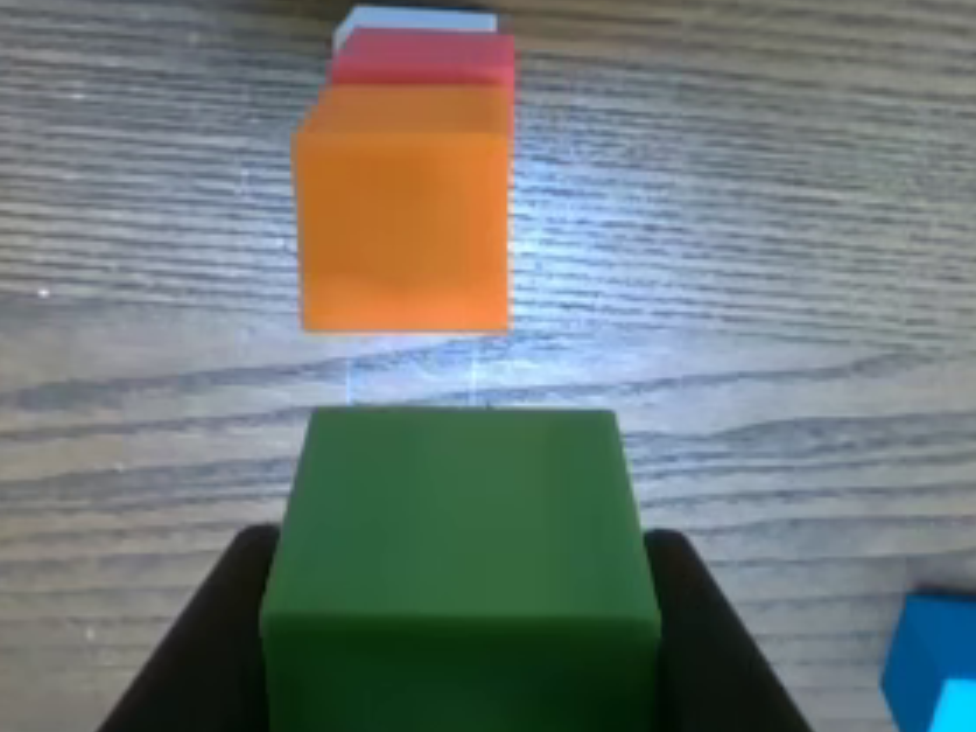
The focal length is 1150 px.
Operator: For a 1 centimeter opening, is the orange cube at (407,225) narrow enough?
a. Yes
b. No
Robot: b.
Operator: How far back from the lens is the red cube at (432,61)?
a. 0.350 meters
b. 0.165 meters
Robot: b.
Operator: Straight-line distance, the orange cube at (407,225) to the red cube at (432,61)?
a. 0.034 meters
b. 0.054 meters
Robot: a.
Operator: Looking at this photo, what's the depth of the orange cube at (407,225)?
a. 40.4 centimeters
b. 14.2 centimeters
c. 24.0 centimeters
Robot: b.
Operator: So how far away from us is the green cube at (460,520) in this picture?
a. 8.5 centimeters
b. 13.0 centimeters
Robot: a.
